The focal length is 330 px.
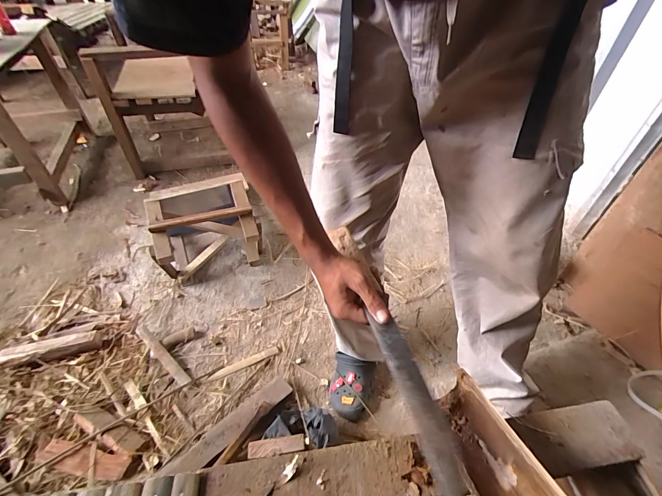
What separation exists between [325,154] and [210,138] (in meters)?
1.464

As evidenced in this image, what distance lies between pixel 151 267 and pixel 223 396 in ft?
2.006

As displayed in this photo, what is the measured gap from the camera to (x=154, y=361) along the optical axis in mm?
914

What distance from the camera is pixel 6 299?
110.5cm

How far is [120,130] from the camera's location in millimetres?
1420

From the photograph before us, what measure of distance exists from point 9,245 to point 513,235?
1.705m

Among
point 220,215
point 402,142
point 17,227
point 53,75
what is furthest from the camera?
point 53,75

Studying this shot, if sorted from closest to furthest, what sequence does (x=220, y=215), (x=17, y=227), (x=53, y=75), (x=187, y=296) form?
(x=220, y=215) → (x=187, y=296) → (x=17, y=227) → (x=53, y=75)

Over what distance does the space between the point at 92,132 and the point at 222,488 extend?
221.0cm

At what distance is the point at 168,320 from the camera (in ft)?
3.377

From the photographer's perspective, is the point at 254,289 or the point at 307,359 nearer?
the point at 307,359

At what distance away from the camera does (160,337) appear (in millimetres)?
970

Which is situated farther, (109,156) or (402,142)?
(109,156)

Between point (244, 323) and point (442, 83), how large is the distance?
0.850 m

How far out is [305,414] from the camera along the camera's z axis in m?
0.774

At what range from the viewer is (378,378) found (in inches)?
34.69

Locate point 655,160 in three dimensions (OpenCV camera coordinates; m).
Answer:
(0.837, -0.226, 0.839)

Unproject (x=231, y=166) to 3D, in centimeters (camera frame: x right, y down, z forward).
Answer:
(-50.0, -40.9, 166.1)

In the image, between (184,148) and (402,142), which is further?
(184,148)

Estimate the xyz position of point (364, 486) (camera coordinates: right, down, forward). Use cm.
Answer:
(3.3, 23.5, 31.6)

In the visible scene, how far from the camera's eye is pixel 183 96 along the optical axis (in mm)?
1410

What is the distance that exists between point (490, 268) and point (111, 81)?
5.103 ft

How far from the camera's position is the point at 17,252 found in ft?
4.144
